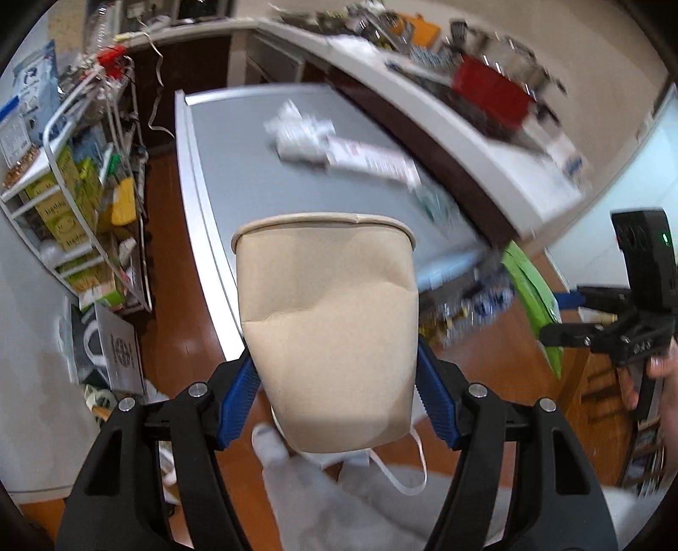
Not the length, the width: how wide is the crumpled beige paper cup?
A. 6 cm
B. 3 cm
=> A
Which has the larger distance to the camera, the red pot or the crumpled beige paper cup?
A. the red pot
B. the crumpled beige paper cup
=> A
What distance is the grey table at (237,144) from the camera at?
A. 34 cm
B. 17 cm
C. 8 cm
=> A
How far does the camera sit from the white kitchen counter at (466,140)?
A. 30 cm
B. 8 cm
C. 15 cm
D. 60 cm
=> A
